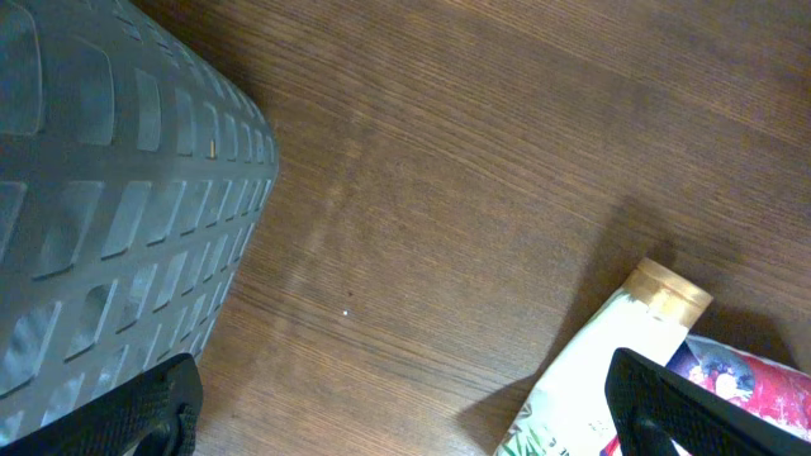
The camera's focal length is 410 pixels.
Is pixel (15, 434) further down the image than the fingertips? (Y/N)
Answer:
Y.
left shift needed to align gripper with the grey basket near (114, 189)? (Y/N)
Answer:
Y
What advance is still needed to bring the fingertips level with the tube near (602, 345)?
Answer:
Around 149 millimetres to go.
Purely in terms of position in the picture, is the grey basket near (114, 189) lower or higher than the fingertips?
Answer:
The grey basket near (114, 189) is higher in the picture.
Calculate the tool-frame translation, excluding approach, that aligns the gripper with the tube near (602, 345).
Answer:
It's 137 millimetres to the right and 126 millimetres down.
